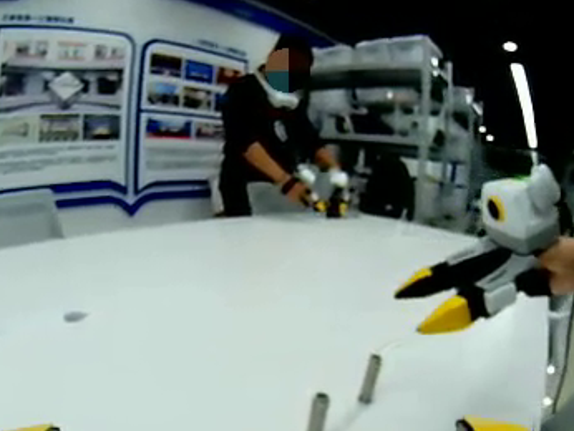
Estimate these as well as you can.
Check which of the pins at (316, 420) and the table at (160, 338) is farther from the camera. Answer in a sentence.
Seen from the camera, of the pins at (316, 420) and the table at (160, 338) the further one is the table.

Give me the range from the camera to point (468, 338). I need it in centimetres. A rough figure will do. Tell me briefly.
The camera is separated from point (468, 338) by 50 cm.

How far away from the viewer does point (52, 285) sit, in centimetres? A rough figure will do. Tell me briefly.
Measured from the camera, point (52, 285) is 56 cm away.

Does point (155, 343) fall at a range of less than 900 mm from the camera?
yep

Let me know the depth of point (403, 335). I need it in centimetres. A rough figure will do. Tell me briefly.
Point (403, 335) lies at roughly 50 cm from the camera.

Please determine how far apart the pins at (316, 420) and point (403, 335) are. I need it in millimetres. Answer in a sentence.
The distance separating the pins at (316, 420) and point (403, 335) is roughly 285 mm.

